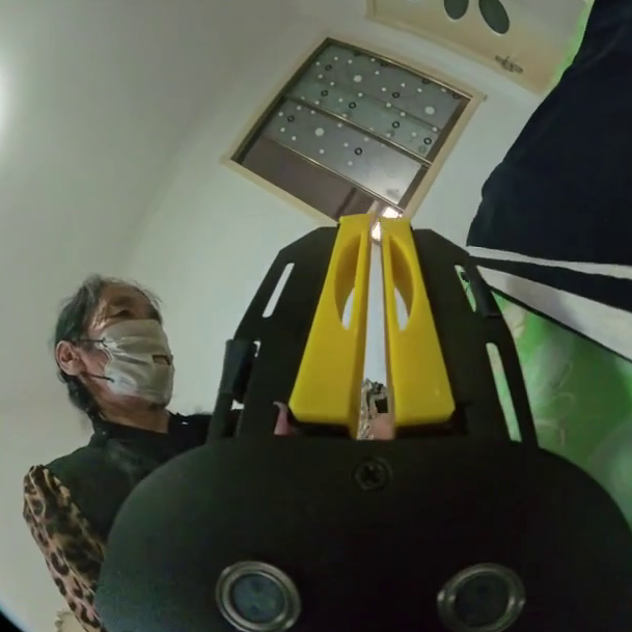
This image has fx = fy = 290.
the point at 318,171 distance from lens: 2.3 metres
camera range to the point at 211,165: 2.5 metres
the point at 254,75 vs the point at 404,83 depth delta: 0.3 metres
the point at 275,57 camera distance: 2.2 metres
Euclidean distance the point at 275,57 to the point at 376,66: 1.1 metres
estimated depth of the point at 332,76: 2.1 metres
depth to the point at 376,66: 2.0 metres
